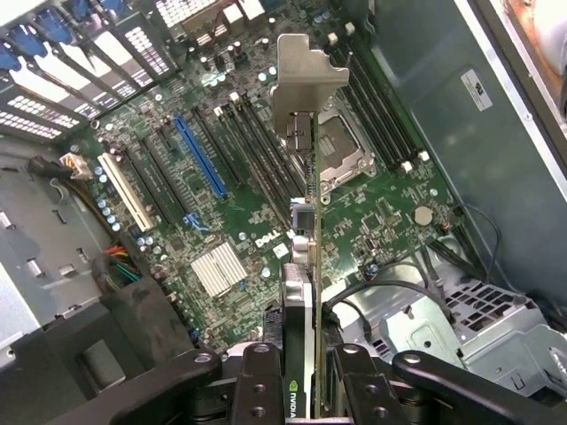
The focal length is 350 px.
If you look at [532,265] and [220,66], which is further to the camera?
[220,66]

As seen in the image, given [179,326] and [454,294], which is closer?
[179,326]

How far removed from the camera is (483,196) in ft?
1.044

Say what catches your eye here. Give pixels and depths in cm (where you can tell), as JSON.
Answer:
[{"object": "gpu", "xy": [315, 266]}, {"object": "motherboard", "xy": [258, 212], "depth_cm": 36.0}, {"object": "CPU socket", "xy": [341, 147], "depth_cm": 35.9}]

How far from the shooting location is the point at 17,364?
21.0cm

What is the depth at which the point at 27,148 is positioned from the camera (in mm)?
307

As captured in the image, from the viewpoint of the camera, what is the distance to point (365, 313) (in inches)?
14.83

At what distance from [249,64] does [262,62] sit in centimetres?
1.4

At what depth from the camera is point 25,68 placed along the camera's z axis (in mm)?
244

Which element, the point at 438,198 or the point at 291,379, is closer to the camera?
the point at 291,379

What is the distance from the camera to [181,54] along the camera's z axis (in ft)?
1.139

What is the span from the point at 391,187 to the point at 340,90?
11.3 cm

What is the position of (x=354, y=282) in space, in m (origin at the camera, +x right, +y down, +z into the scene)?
(0.076, 0.069, 0.366)

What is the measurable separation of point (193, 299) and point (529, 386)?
1.028 feet

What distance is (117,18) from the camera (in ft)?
0.805

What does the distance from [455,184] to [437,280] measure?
10.7 cm

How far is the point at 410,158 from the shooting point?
352 mm

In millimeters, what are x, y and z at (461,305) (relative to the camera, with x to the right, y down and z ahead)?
(179, 89, 348)
